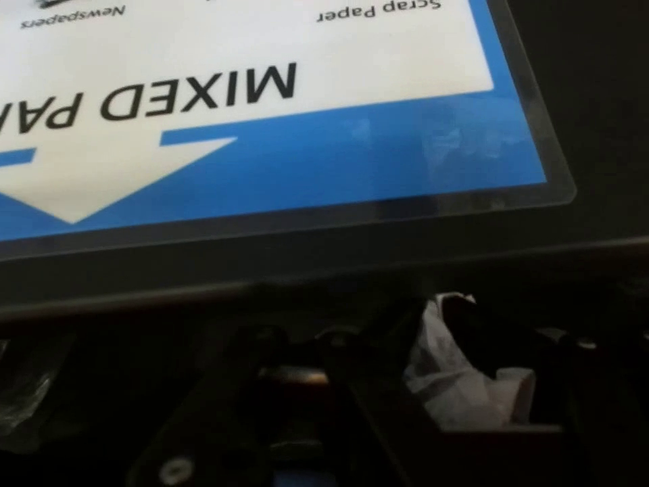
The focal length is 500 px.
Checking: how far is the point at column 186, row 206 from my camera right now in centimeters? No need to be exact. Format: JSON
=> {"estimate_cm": 15}
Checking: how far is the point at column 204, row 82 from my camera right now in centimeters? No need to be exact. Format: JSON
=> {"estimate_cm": 18}
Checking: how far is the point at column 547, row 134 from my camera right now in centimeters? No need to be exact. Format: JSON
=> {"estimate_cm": 15}
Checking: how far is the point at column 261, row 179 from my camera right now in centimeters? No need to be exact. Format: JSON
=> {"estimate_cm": 15}
